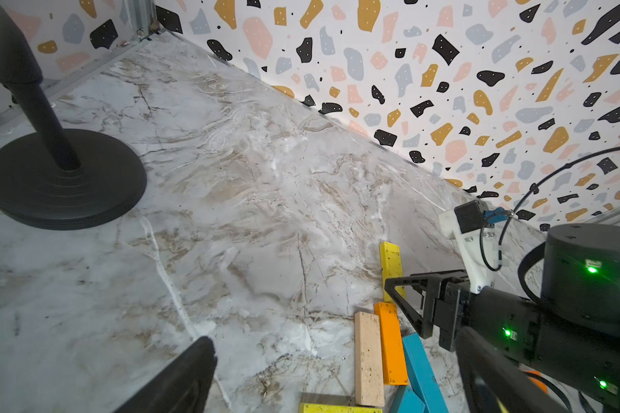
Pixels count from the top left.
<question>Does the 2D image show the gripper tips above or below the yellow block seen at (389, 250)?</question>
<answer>Below</answer>
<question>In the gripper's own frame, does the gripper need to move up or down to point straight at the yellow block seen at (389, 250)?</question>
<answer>down</answer>
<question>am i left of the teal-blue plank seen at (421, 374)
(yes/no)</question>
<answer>Yes</answer>
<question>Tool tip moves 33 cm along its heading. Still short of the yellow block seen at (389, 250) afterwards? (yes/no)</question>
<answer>No</answer>
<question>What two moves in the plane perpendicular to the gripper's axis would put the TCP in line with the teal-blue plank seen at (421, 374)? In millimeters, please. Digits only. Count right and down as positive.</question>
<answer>(115, 201)</answer>
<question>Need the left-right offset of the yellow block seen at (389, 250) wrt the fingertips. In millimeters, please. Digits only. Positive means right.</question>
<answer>99</answer>
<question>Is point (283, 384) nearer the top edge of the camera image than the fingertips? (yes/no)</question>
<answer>No</answer>
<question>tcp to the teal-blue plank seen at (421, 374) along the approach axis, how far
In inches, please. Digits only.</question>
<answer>4.2</answer>
